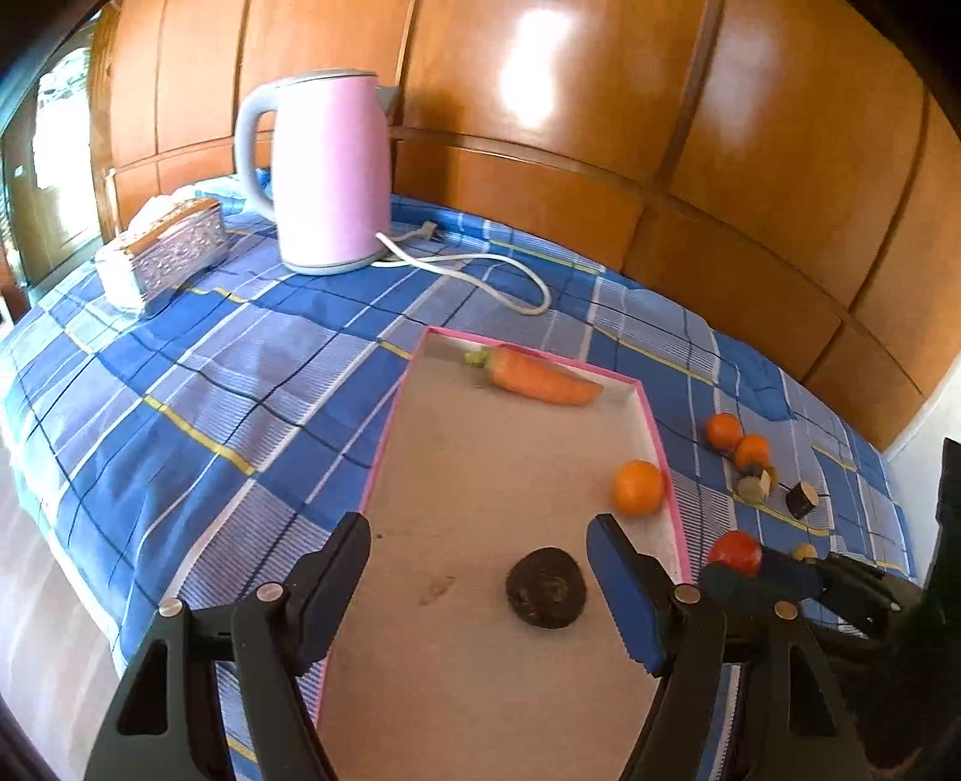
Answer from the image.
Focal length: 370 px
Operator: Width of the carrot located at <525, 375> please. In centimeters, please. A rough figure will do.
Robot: Just about 3 cm.
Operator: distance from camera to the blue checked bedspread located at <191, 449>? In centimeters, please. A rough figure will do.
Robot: 20 cm from the camera.
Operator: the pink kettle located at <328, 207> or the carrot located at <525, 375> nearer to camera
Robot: The carrot is closer.
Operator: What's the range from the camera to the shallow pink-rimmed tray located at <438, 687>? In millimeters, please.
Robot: It's roughly 145 mm from the lens.
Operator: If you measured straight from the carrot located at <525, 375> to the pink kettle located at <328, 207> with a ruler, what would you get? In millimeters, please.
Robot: About 282 mm.
